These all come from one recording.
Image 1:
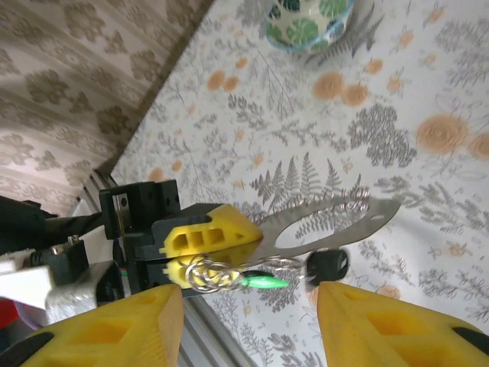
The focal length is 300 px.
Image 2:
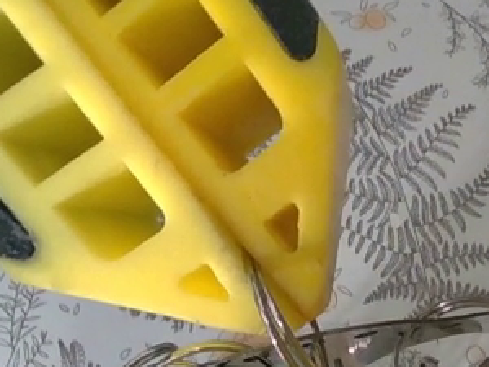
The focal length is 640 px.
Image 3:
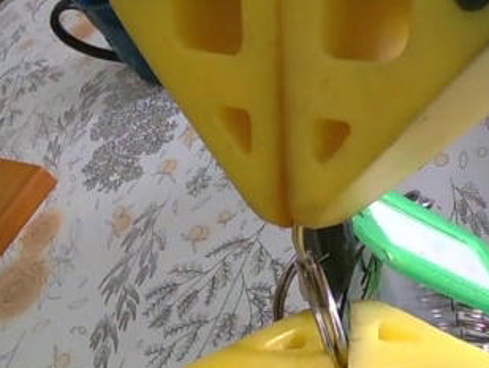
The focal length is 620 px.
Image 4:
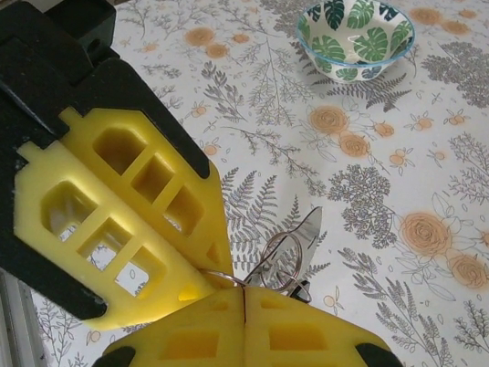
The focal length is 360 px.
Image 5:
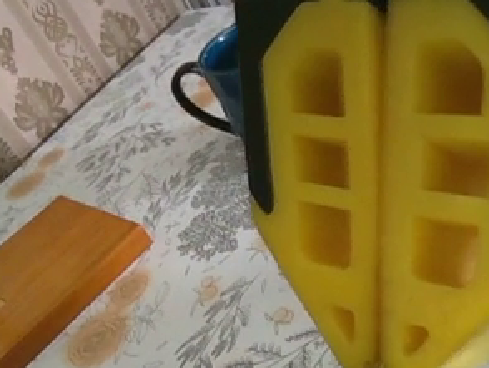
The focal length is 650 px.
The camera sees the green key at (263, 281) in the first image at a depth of 186 millimetres.
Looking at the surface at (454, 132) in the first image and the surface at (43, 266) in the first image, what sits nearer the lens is the surface at (43, 266) in the first image.
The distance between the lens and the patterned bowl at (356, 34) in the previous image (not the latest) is 423 millimetres.
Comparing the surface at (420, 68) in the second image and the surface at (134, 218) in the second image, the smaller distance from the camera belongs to the surface at (134, 218) in the second image.
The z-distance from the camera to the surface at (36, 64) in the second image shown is 87 millimetres.
